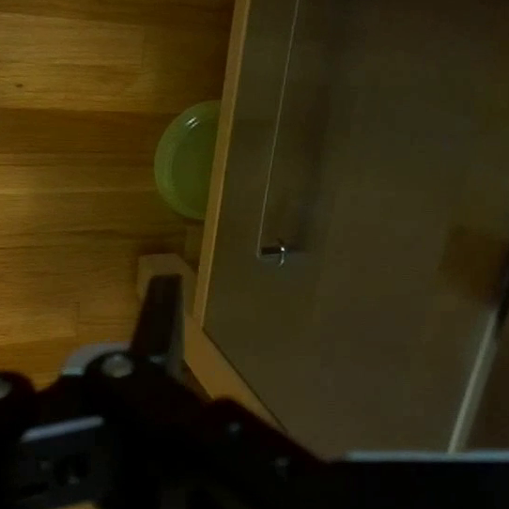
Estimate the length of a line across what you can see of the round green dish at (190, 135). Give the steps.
Physical size ≈ 15.1 cm
Opposite edges: (177, 211), (190, 107)
Size in pixels = √((190 - 177)² + (211 - 107)²) = 105 px
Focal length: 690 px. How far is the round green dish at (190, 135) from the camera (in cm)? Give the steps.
Depth = focal length × physical size / size in pixels = 690 × 15.1 / 105 = 99.2 cm
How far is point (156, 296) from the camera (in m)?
0.147
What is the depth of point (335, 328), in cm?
58.3
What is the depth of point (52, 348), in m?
1.009
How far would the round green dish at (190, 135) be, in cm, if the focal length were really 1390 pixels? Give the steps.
Depth = focal length × physical size / size in pixels = 1390 × 15.1 / 105 = 199.9 cm
